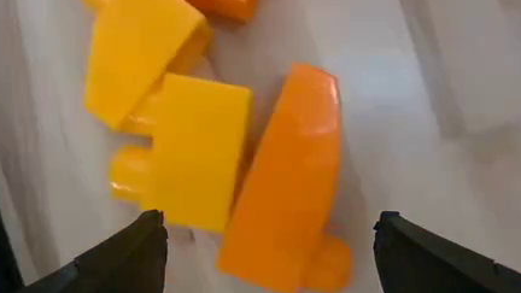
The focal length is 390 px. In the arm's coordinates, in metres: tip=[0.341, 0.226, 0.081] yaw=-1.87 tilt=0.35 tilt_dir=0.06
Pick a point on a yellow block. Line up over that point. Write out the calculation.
Yellow block: at (189, 153)
Spot straight below the gripper: (279, 202)
Gap right in the image ≈ -0.038 m
Gap up in the image ≈ 0.021 m
Image right, in the arm's axes = (cos(yaw), sin(yaw)) = (cos(-1.87), sin(-1.87)) = (-0.295, -0.956)
Image up, in the arm's axes = (-sin(yaw), cos(yaw)) = (0.956, -0.295)
Move = gap right · image right + gap up · image up = -0.038 · (-0.295, -0.956) + 0.021 · (0.956, -0.295) = (0.031, 0.030) m
Target = tip + move = (0.341, 0.226) + (0.031, 0.030) = (0.372, 0.256) m
Distance to move = √(0.031² + 0.030²) = 0.043 m
Lined up to begin with (within 0.02 m)? 0.043 ≥ 0.02, so no
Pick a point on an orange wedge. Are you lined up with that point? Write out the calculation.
Orange wedge: at (288, 195)
Spot straight below the gripper: (279, 202)
Gap right in the image ≈ 0.004 m
Gap up in the image ≈ 0.003 m
Image right, in the arm's axes = (cos(yaw), sin(yaw)) = (cos(-1.87), sin(-1.87)) = (-0.295, -0.956)
Image up, in the arm's axes = (-sin(yaw), cos(yaw)) = (0.956, -0.295)
Move = gap right · image right + gap up · image up = 0.004 · (-0.295, -0.956) + 0.003 · (0.956, -0.295) = (0.002, -0.005) m
Target = tip + move = (0.341, 0.226) + (0.002, -0.005) = (0.343, 0.221) m
Distance to move = √(0.002² + (-0.005)²) = 0.005 m
Lined up (within 0.02 m)? 0.005 < 0.02, so yes
